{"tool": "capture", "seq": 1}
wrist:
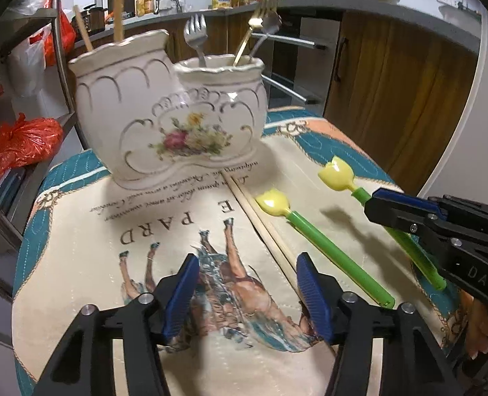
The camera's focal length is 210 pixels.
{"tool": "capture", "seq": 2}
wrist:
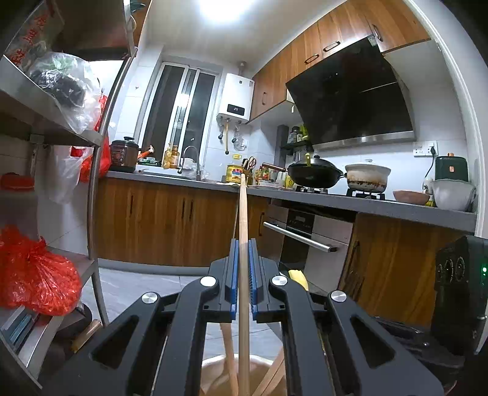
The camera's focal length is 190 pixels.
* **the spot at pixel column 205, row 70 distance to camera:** 76.8 in
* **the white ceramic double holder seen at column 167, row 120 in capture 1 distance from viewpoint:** 5.7 in
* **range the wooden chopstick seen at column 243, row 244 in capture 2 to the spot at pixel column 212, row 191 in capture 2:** 53.2 in
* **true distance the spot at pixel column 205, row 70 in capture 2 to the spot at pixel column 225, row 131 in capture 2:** 36.6 in
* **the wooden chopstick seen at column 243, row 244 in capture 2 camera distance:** 4.6 in
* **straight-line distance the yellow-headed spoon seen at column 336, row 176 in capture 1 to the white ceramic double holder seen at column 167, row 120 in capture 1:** 5.2 in
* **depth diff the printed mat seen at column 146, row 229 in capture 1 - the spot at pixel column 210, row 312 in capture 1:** 1.5 in
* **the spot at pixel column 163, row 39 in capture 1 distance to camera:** 4.5 in
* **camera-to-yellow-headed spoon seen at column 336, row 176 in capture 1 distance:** 5.6 in
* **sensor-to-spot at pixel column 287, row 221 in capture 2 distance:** 35.6 in
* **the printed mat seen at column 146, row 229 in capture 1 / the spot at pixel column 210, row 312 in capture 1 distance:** 3.2 in
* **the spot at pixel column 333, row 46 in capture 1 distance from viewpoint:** 18.4 in
